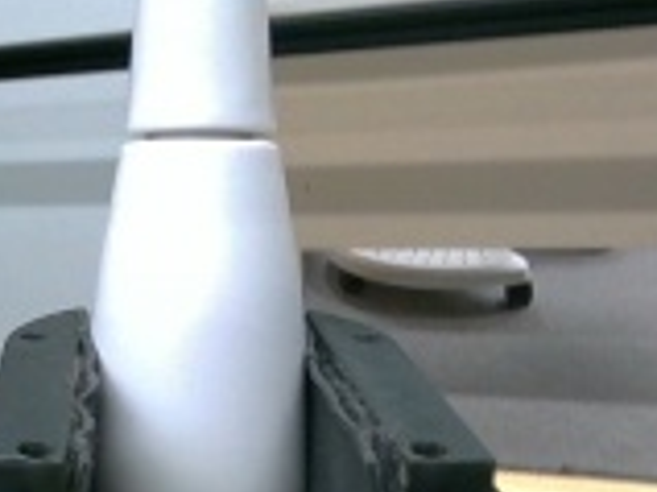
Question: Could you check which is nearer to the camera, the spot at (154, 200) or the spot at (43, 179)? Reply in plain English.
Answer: The spot at (154, 200), I think.

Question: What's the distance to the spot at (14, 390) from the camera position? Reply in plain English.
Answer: Roughly 0.3 ft.

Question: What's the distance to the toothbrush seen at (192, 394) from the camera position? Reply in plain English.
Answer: Its depth is about 0.3 ft.

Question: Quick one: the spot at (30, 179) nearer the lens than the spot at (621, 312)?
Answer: yep

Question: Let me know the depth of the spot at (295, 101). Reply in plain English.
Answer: Somewhere near 4.3 ft.

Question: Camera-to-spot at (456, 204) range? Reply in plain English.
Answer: 4.4 ft from the camera.

